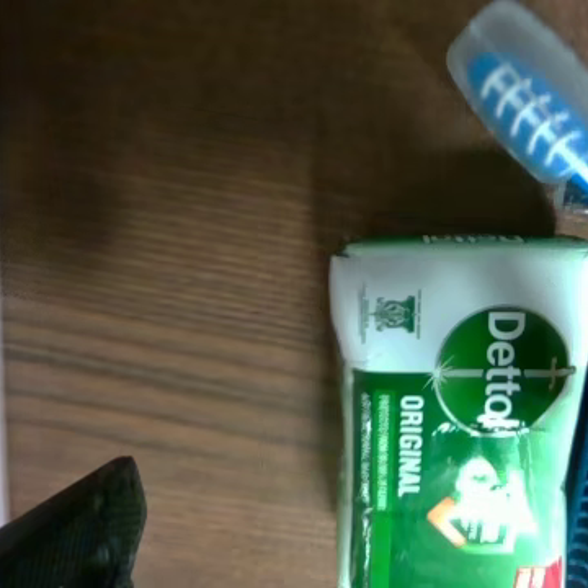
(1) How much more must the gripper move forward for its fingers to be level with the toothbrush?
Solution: 1.5 inches
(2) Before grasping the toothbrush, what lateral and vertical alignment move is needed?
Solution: right 1.5 inches / up 2.3 inches
